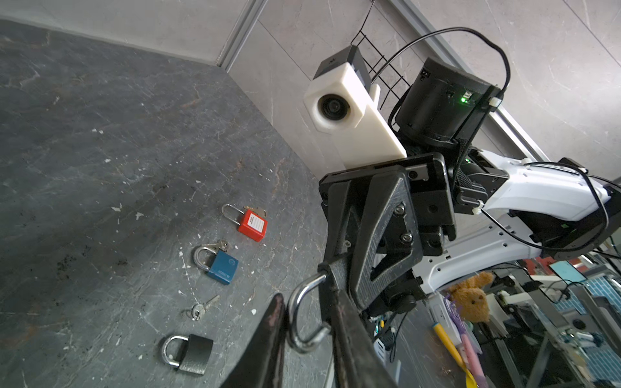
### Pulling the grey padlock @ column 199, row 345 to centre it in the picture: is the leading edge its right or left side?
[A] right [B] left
[A]

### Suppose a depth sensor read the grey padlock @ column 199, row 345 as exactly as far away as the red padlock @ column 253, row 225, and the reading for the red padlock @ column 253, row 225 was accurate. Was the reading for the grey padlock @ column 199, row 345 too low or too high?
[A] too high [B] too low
[A]

